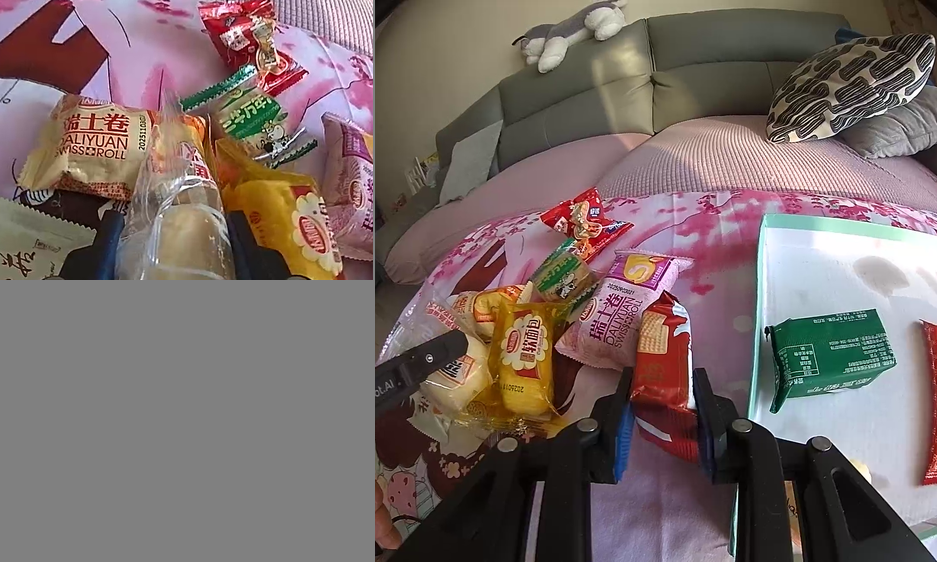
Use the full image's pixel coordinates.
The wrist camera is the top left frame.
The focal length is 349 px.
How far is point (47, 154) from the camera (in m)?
0.157
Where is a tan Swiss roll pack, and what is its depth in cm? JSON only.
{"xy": [90, 153], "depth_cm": 15.3}
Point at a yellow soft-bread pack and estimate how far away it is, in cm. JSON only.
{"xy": [292, 229], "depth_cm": 13.5}
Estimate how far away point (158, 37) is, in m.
0.274
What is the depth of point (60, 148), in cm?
15.3
